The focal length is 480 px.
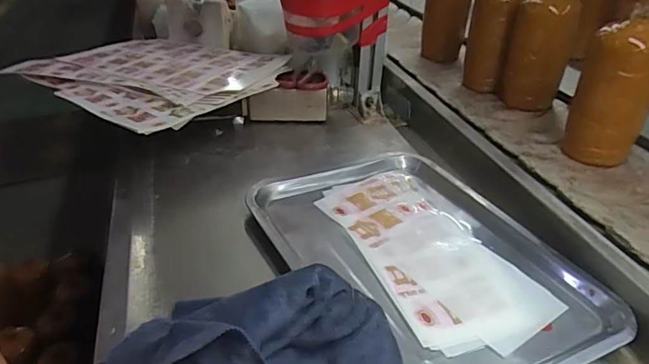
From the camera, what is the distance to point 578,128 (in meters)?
0.661

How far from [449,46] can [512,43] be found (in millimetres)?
301

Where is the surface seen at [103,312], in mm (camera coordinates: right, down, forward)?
(-199, 117, 419)

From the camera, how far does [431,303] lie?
1.506 ft

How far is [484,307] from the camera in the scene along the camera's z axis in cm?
46.3

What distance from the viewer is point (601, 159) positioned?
0.639m

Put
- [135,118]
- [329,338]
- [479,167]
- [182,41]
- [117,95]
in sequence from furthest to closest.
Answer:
[182,41] > [479,167] > [117,95] > [135,118] > [329,338]

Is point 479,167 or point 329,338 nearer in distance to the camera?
point 329,338

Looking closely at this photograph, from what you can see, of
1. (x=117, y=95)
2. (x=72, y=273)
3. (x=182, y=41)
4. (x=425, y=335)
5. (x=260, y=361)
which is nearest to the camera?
(x=260, y=361)

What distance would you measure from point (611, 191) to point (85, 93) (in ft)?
2.317

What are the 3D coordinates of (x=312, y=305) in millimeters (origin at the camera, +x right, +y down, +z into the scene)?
(-10, 96, 371)

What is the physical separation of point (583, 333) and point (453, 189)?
23.7 centimetres

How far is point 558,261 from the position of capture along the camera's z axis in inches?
19.97

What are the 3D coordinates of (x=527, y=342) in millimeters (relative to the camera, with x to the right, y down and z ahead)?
(177, 141, 424)

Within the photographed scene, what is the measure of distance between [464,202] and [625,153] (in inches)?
9.19

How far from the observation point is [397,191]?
0.630 m

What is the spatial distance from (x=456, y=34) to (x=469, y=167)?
1.472 feet

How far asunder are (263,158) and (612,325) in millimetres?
462

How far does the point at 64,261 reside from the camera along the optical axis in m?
1.106

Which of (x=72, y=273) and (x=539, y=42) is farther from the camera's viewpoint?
(x=72, y=273)

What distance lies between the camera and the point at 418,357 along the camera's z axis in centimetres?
40.5

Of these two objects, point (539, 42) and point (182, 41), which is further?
point (182, 41)

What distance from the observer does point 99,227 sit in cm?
197.1
